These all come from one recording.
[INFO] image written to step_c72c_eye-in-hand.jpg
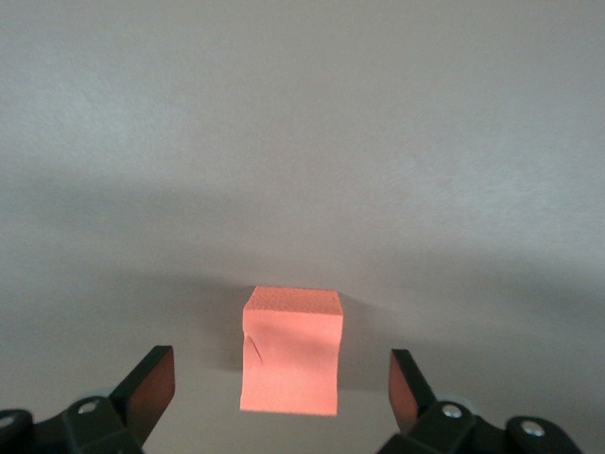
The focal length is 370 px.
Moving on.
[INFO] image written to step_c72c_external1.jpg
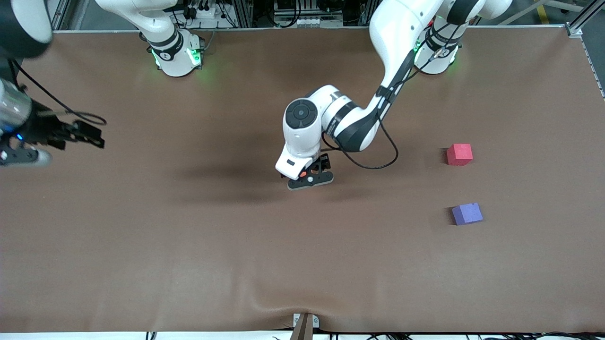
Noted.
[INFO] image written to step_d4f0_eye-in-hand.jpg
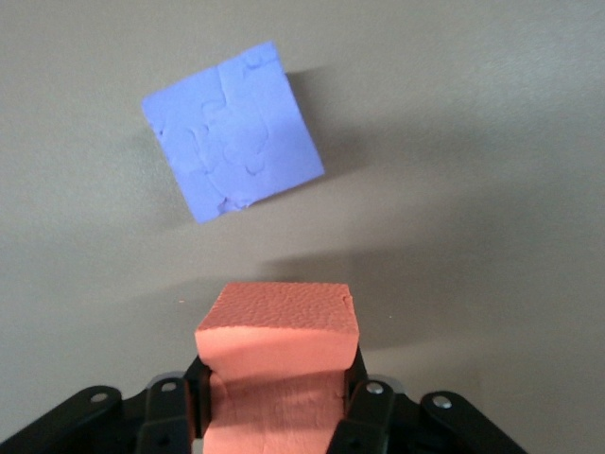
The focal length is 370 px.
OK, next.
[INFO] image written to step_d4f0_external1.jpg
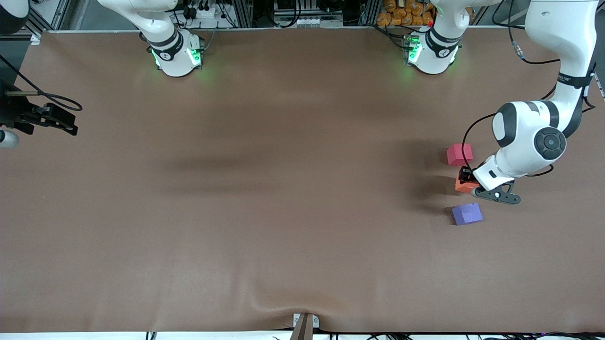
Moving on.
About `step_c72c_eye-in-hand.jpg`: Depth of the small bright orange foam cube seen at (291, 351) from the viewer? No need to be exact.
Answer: The small bright orange foam cube seen at (291, 351) has a depth from the camera of 21cm.
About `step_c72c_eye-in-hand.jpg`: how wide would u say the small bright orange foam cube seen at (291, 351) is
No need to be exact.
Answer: For the small bright orange foam cube seen at (291, 351), the width is 6cm.
